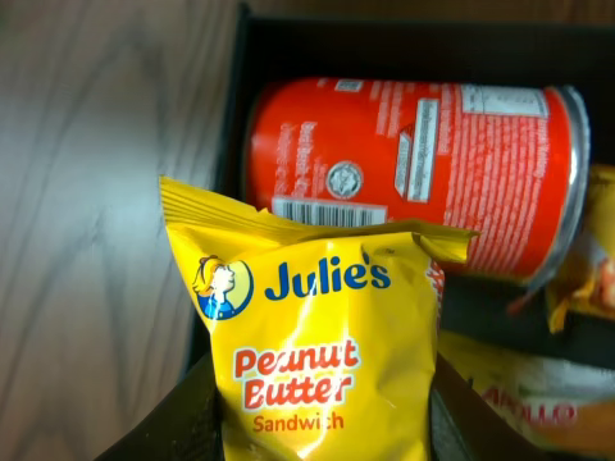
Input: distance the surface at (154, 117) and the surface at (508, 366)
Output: 20.4 centimeters
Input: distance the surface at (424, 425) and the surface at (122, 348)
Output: 18.3 centimeters
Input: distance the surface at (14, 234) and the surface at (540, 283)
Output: 25.7 centimeters
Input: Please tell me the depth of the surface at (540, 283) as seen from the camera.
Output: 12.9 centimeters
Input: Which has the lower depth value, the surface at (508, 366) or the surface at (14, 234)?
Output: the surface at (508, 366)
